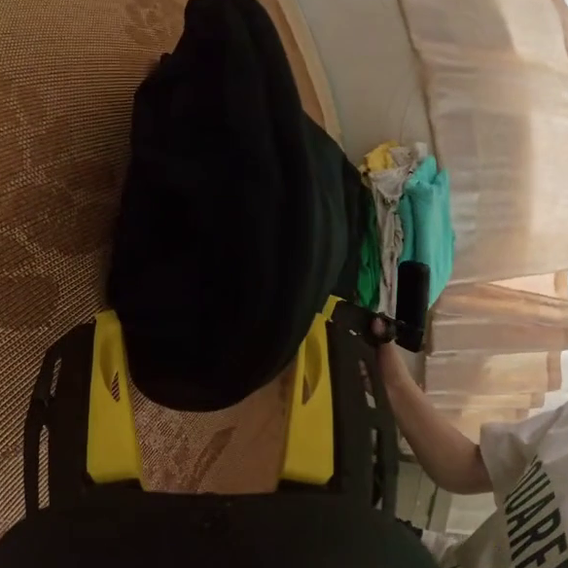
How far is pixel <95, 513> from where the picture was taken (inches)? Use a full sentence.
Judging by eye, pixel <95, 513> is 1.4 in from the camera.

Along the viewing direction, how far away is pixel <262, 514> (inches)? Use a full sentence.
The depth at pixel <262, 514> is 1.7 in.

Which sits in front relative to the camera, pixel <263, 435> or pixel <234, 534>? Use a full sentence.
Looking at pixel <263, 435> and pixel <234, 534>, the camera sits closer to pixel <234, 534>.

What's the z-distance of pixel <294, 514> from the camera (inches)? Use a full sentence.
The estimated depth of pixel <294, 514> from the camera is 1.8 in.

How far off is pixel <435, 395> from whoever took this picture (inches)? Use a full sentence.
The distance from the camera to pixel <435, 395> is 42.1 in.

